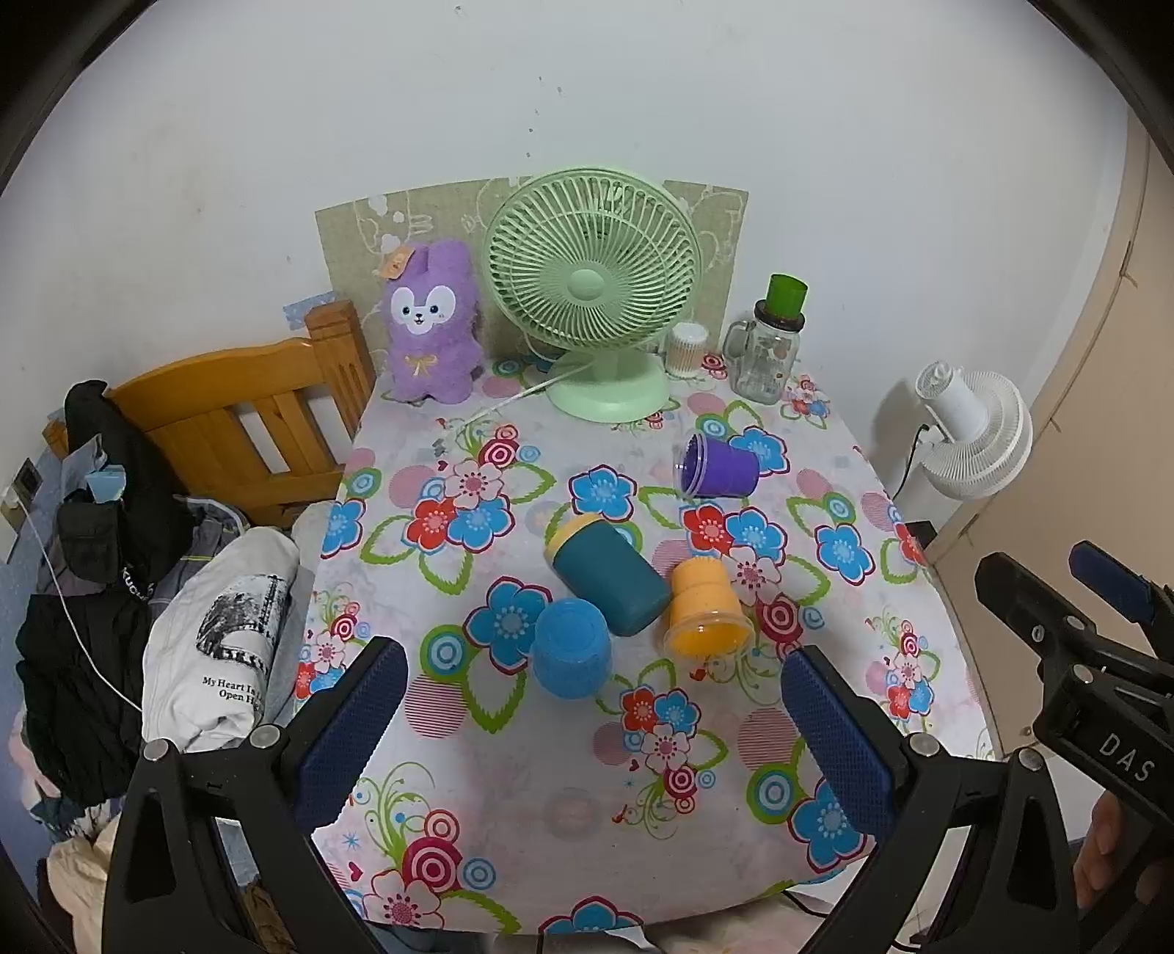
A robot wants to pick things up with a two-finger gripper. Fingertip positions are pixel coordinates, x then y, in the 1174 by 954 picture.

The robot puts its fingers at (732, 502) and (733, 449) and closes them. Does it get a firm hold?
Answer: Yes

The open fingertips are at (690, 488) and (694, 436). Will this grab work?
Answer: No

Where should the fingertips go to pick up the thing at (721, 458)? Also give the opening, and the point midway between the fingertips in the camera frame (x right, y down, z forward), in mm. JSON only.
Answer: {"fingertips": [[685, 460], [761, 485]], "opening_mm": 89, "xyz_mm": [147, -42, 482]}

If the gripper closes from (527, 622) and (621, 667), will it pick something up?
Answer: Yes

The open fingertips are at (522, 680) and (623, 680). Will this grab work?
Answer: No

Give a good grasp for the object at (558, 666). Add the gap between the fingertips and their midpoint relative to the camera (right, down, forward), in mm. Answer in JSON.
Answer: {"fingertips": [[522, 650], [621, 647]], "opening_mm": 77, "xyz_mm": [-15, 107, 338]}

